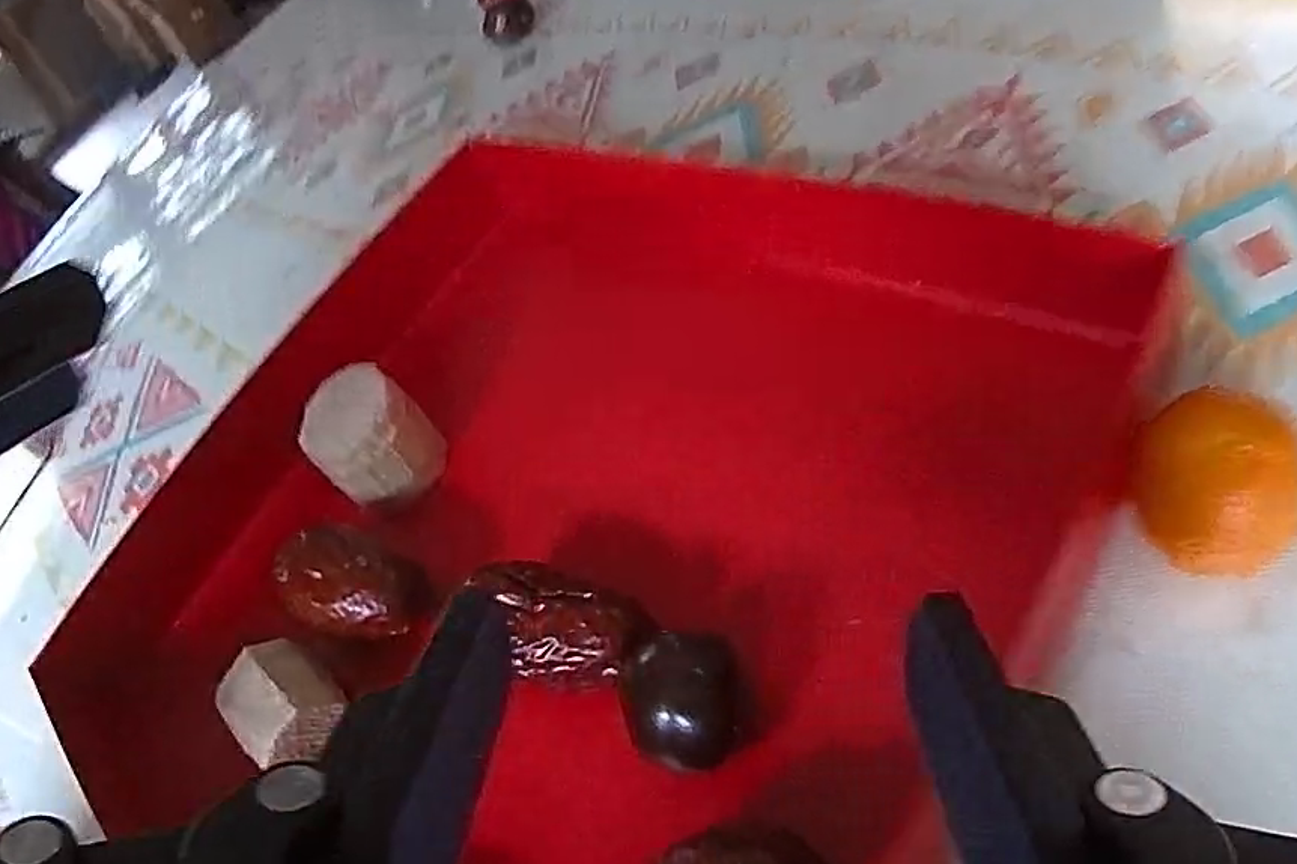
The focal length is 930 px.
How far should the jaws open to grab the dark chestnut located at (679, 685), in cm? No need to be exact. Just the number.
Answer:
2
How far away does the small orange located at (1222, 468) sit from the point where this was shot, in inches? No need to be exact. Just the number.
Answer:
6
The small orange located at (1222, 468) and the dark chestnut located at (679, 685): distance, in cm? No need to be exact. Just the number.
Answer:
11
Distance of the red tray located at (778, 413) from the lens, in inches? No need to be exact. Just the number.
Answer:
9
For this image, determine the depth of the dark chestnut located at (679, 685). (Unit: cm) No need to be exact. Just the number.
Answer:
16
